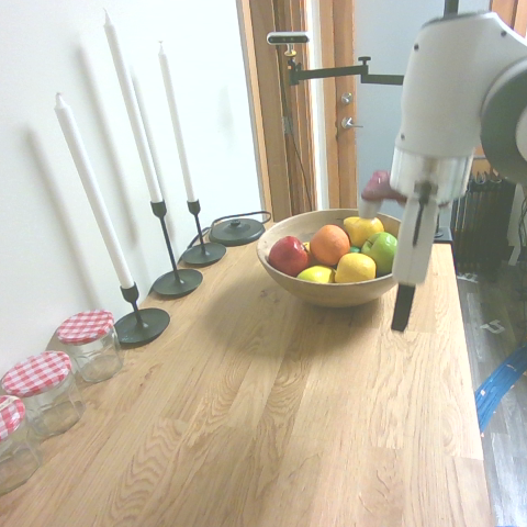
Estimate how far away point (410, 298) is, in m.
0.506
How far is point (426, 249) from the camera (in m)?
0.430
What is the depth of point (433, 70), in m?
0.406
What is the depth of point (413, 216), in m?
0.434
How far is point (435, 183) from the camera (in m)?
0.451
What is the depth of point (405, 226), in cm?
43.2
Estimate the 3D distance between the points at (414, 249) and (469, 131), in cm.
13.1
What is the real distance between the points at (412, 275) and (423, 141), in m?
0.137
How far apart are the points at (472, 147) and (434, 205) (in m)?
0.070
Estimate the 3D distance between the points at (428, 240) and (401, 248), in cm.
2.8
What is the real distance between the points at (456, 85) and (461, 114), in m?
0.028
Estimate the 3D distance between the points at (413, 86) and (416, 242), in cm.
15.4
